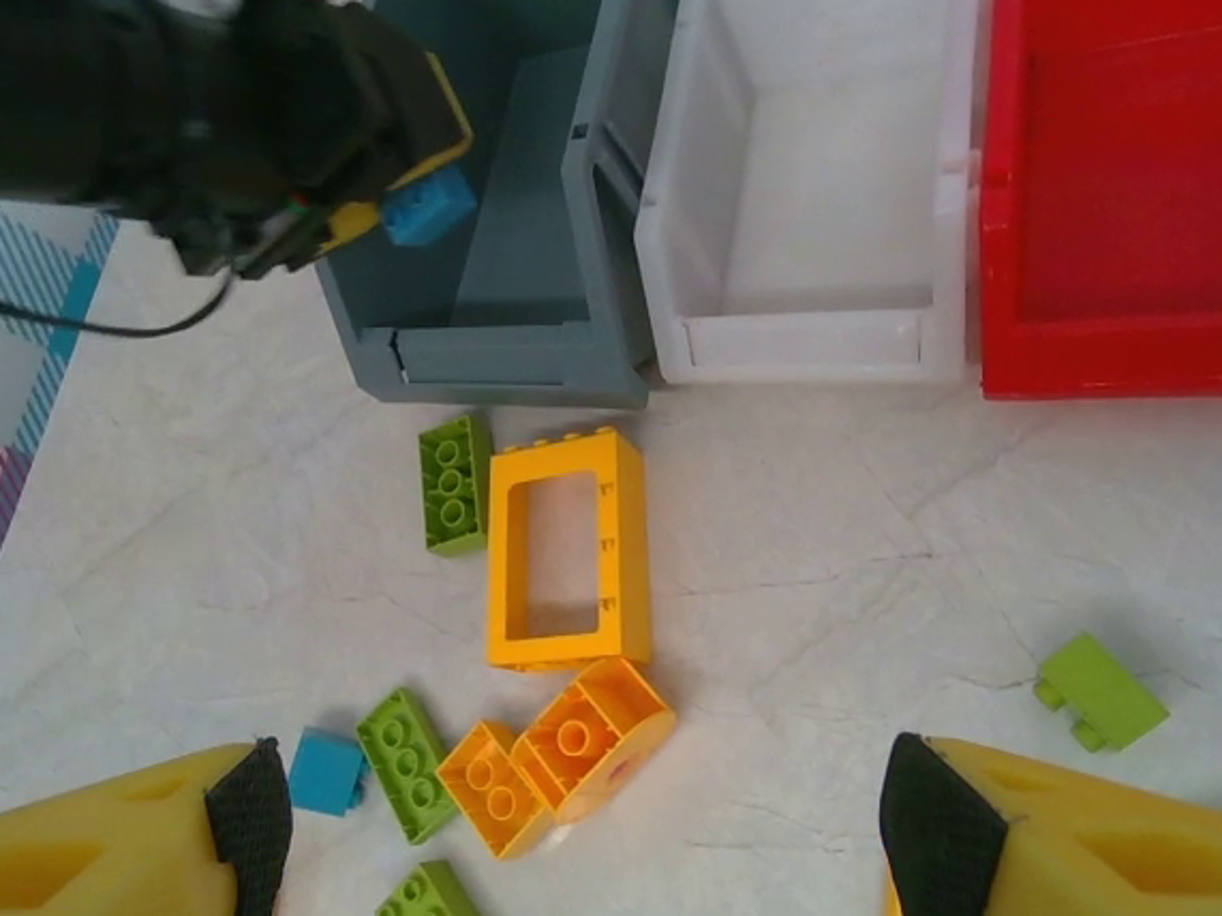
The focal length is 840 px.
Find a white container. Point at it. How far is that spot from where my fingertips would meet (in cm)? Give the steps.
Where the fingertips would meet: at (583, 784), depth ≈ 9.3 cm
White container: at (805, 197), depth ≈ 39.2 cm
Ahead = object depth - fingertip depth = 39.2 - 9.3 = 29.9 cm
Right of the fingertips ≈ 10.9 cm
Down from the fingertips ≈ -16.1 cm
Distance = √(ahead² + right² + down²) = √(29.9² + 10.9² + (-16.1)²) = 35.7 cm
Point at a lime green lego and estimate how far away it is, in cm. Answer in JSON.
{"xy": [1081, 677], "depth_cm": 26.0}
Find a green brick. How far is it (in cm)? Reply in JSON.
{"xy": [401, 743], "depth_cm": 38.7}
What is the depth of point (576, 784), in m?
0.32
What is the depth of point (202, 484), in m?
0.53
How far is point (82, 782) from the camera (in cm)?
49.3
